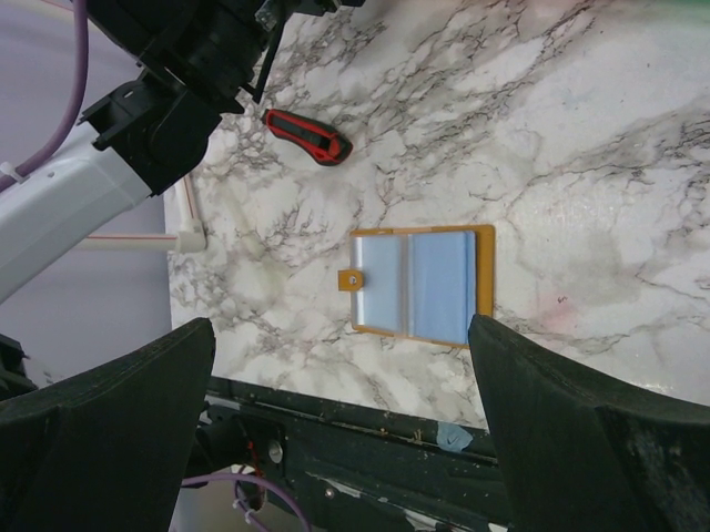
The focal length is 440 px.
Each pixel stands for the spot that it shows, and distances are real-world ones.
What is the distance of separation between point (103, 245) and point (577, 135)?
56.7 centimetres

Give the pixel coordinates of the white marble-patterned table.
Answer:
(621, 133)

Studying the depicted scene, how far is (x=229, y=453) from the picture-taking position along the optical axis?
579 mm

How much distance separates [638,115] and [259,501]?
62.3cm

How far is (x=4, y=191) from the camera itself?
29.3 centimetres

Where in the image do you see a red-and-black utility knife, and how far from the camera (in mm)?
(308, 135), 475 mm

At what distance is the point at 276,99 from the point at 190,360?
49.0 cm

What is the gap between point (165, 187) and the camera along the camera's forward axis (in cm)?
33.3

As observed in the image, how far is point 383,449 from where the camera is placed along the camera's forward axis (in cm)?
44.4

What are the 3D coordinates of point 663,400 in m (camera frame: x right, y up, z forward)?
(0.053, -0.023, 0.075)

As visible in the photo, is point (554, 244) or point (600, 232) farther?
point (554, 244)

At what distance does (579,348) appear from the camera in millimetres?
307

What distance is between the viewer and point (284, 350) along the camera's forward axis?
552mm

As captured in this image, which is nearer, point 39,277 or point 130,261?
point 39,277

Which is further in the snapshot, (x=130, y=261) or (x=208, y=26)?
(x=130, y=261)

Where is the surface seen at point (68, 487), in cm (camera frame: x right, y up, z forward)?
(-4.9, -3.7, 7.3)

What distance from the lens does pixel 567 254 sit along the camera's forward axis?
311mm

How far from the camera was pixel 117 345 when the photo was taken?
77.5 cm

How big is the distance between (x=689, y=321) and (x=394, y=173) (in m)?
0.260
